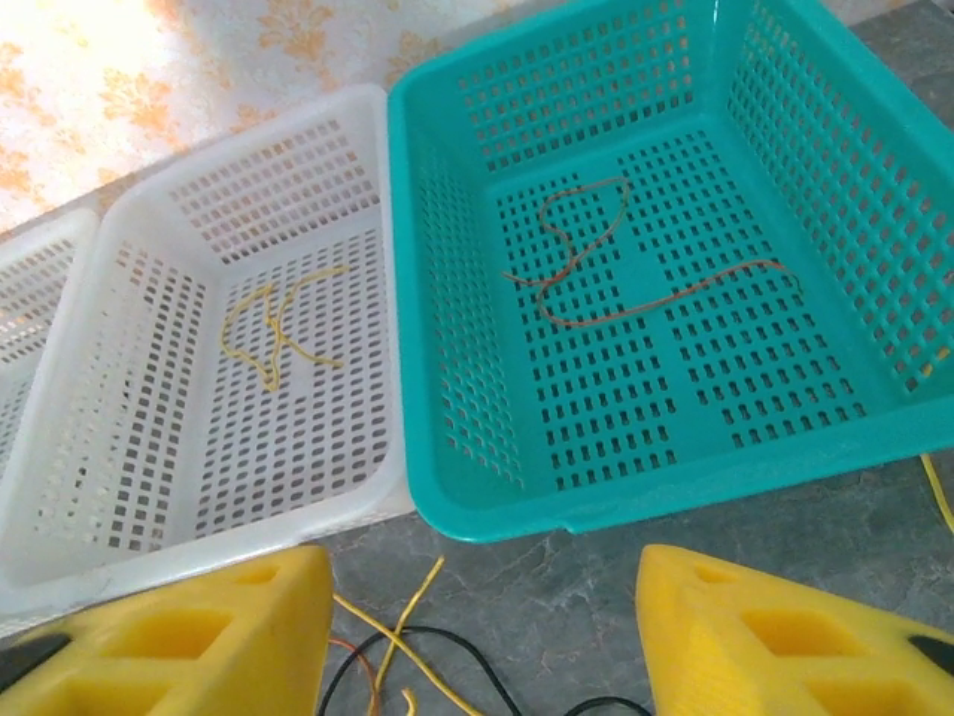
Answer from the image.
**With the gripper camera fixed, should the white basket near (x=160, y=469) be shifted right or left to centre it horizontally? Format: JSON**
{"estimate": "right"}

**Someone wants to drag the white basket near (x=160, y=469) to the teal basket near (x=763, y=140). Do they drag it right or left in the picture? Format: JSON**
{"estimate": "right"}

**To bring the white basket near (x=160, y=469) over to the teal basket near (x=763, y=140), does the robot need to move it down or up in the image? Format: JSON**
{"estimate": "up"}

**Would a 20 in advance of the gripper leave its fingertips short of the spot where they're even with the white basket near (x=160, y=469)? Format: JSON**
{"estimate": false}

